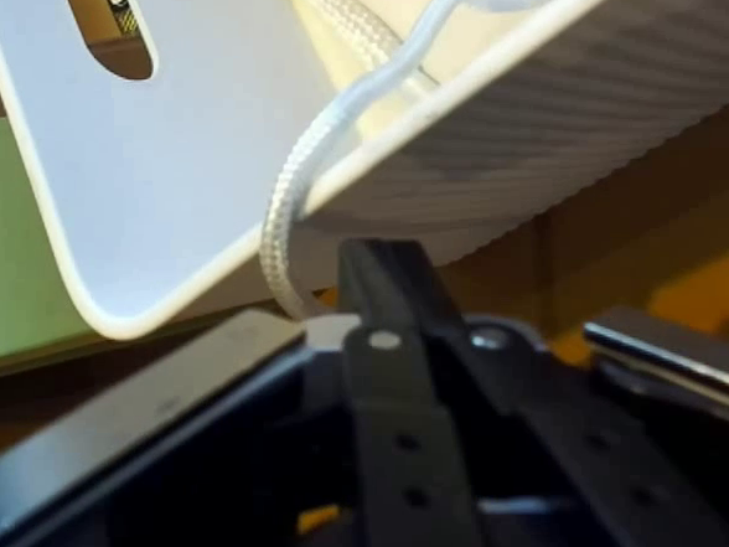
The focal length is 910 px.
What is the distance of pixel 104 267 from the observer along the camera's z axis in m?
0.241

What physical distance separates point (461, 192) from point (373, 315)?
0.106m

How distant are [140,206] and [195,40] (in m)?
0.089

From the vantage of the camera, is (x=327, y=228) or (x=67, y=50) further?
(x=67, y=50)

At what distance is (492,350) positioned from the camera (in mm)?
131

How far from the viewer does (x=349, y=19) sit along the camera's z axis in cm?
35.6

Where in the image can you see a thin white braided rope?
(308, 150)

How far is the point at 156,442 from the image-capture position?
10.4 cm

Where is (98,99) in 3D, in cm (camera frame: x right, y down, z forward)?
(-8.2, -5.4, 27.2)

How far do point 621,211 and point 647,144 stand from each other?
2.9 centimetres

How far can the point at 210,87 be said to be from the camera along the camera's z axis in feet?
1.034

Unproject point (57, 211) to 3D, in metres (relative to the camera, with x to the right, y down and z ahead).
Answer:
(-0.084, -0.017, 0.240)

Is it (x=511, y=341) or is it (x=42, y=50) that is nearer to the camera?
(x=511, y=341)

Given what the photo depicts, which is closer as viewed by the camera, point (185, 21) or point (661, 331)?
point (661, 331)

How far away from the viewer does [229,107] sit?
0.317 meters

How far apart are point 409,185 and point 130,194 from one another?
9.6 centimetres

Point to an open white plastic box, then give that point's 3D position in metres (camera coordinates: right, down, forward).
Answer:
(210, 134), at (-0.052, -0.047, 0.303)

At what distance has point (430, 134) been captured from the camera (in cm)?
18.1

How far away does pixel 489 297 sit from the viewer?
34.1 centimetres
